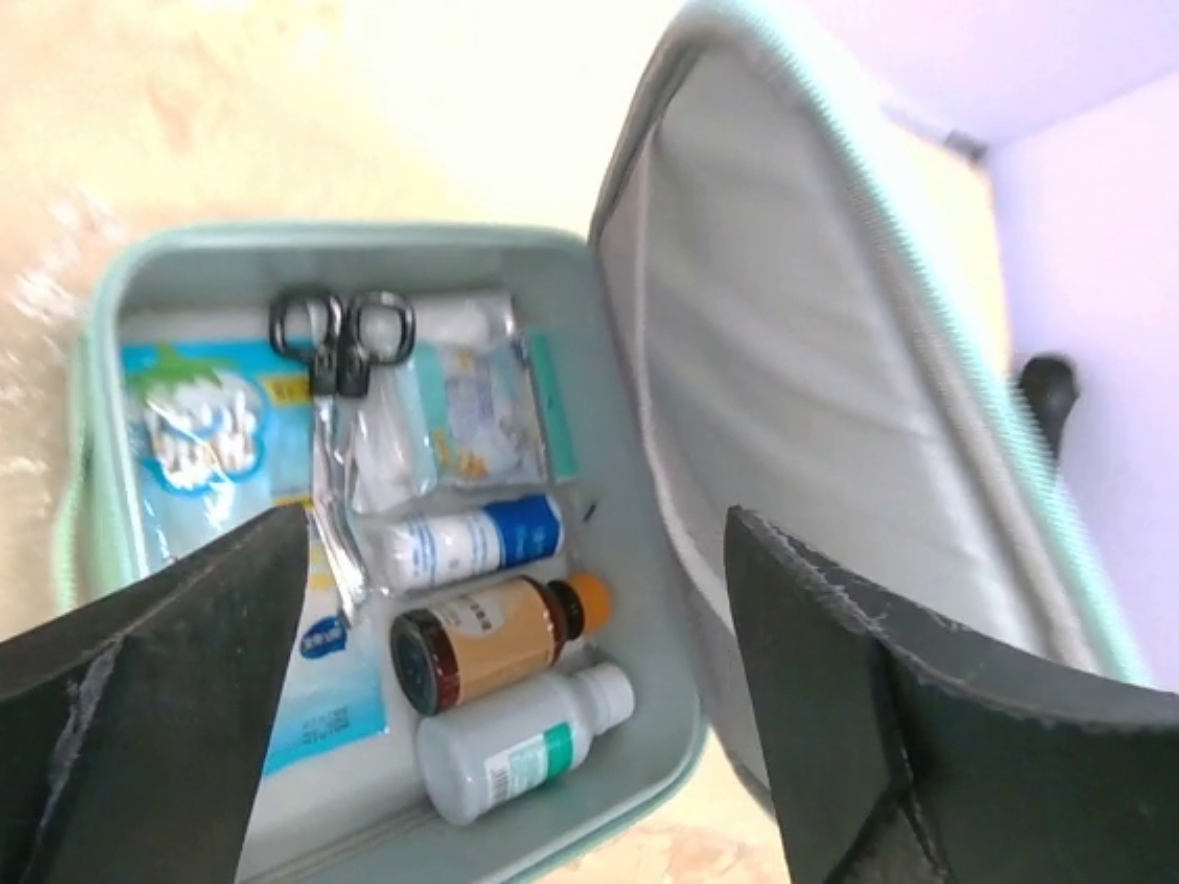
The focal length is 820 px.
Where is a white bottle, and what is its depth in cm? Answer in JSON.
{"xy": [492, 749], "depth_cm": 33.5}
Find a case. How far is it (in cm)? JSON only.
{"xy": [766, 352], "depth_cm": 20.9}
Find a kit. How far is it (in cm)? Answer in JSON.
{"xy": [519, 423], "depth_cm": 39.2}
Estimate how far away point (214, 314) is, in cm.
33.9
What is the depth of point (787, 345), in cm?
19.9
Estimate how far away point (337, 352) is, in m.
0.35
